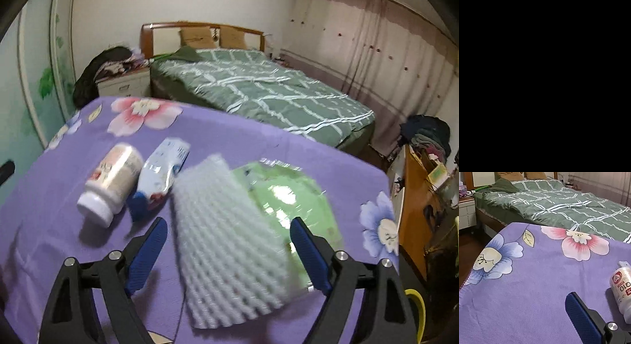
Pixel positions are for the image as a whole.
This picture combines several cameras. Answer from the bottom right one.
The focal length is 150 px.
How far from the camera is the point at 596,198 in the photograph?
200.4 cm

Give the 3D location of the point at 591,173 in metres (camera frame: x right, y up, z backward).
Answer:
(1.189, 1.837, -2.882)

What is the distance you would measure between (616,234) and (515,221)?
811mm

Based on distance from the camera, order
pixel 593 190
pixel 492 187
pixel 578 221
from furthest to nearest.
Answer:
pixel 593 190 > pixel 492 187 > pixel 578 221

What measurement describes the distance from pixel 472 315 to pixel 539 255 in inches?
6.63

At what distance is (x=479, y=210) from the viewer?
5.363 feet

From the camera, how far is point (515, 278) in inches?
9.06

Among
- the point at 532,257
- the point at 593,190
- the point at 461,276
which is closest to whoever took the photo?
the point at 532,257

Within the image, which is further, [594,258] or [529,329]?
[594,258]

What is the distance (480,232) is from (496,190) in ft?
2.000

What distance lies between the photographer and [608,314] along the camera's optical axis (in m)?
0.204

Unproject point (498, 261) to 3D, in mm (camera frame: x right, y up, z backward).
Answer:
(-83, -7, -259)

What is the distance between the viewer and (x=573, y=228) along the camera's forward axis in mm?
920

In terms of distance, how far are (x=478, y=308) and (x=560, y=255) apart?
7.24 inches

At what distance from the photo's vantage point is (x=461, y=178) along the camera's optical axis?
168.2 centimetres

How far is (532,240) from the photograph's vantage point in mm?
327

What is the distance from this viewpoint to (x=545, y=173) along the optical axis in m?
2.612

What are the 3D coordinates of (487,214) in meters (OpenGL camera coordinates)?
(-0.628, 0.491, -1.528)

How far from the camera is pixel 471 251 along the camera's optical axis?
1.579 m

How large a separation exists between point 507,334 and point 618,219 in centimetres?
142.3

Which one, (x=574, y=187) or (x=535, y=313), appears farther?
(x=574, y=187)

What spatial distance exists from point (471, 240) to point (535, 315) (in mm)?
1857

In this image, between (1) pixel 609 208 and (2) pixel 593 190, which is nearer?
(1) pixel 609 208
